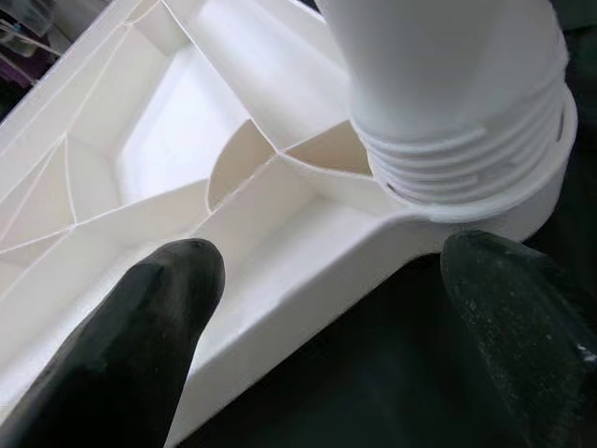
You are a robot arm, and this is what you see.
Question: I need to know if the spot at (264, 255) is closer than 0.4 meters to the camera. True or false?
Answer: True.

Question: Where along the depth axis is the spot at (206, 297), counting from the camera? Roughly is fine.
Answer: Depth: 0.09 meters.

Question: Report the depth difference of the spot at (426, 199) with respect to the spot at (571, 292). Roughly is fine.
Answer: I'd say 0.04 meters.

Question: Check: the spot at (487, 94) nearer than 0.04 meters to camera? True or false?
Answer: False.

Question: the depth at the spot at (447, 278)? Roughly is fine.
Answer: 0.09 meters or so.

Question: how far the spot at (487, 94) from the spot at (206, 297)
Roughly is fine.
Answer: Straight line: 0.08 meters.

Question: Camera-to-spot at (172, 260) range? Roughly is fine.
Answer: The depth is 0.08 meters.

Question: Kindly provide the distance between the spot at (447, 278) and the spot at (172, 260). Roughly is fine.
Answer: Approximately 0.06 meters.

